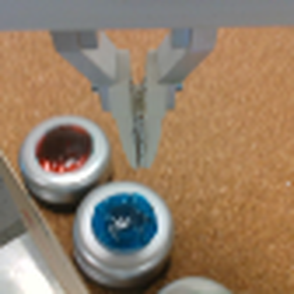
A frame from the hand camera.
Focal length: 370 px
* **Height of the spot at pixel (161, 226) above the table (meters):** 0.039
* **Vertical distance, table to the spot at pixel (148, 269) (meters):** 0.031
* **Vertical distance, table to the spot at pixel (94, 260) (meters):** 0.037
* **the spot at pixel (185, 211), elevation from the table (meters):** 0.000
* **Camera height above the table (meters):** 0.265
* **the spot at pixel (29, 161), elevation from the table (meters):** 0.038
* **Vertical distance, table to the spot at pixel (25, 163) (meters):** 0.037
